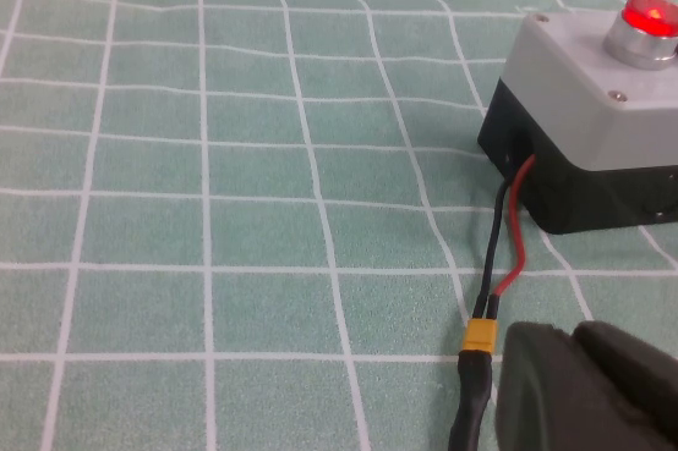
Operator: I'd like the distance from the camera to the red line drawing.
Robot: I can't tell, because I don't see any red line drawing.
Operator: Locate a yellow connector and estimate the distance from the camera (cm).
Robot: (481, 339), 25.8 cm
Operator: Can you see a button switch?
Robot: Yep.
